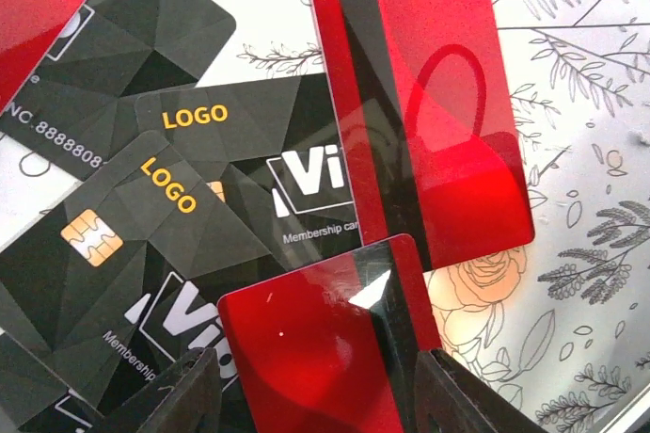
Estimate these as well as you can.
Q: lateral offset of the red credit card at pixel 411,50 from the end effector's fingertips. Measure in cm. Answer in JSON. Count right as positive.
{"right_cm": 2.5}
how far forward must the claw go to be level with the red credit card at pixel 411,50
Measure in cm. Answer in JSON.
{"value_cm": 5.1}
